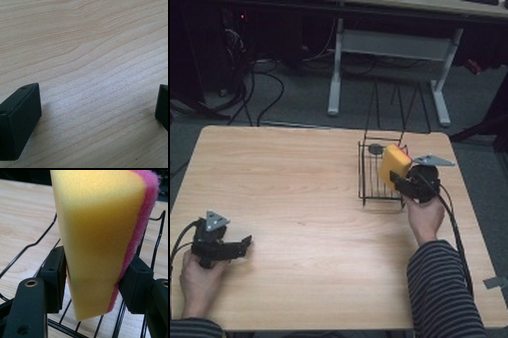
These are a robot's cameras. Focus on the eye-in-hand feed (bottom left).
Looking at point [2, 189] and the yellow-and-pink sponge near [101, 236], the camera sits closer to the yellow-and-pink sponge near [101, 236].
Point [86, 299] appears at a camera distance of 87 mm.
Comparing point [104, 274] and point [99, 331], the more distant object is point [99, 331].
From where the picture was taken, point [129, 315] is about 179 mm away.
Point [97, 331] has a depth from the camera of 169 mm.
